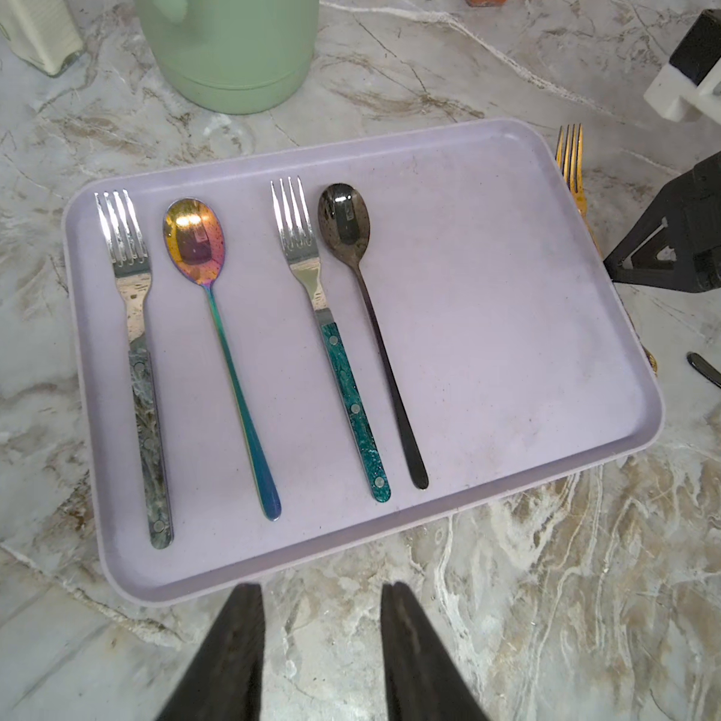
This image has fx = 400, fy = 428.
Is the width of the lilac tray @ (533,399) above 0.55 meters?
no
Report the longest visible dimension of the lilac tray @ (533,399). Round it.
0.39 meters
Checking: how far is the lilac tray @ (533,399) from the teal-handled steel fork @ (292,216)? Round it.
0.22 meters
